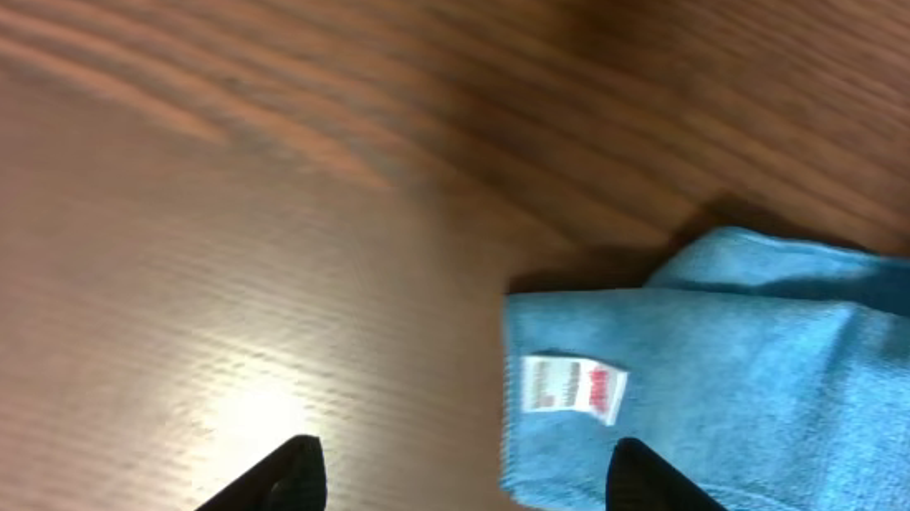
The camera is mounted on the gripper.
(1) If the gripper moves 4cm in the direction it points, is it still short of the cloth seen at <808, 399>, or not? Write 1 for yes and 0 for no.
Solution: 1
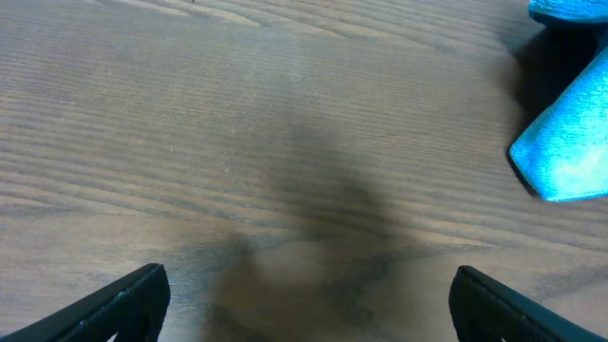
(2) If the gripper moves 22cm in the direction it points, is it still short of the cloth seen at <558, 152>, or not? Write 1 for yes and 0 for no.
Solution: 0
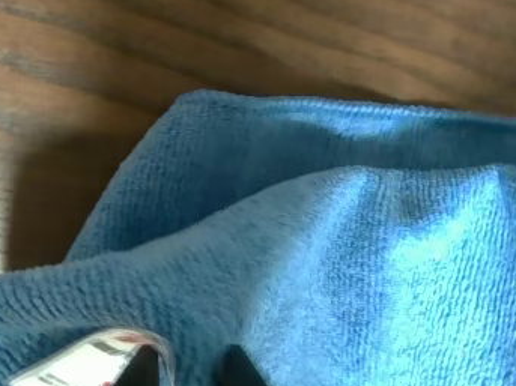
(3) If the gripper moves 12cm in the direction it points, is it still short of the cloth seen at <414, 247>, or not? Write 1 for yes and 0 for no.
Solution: 0
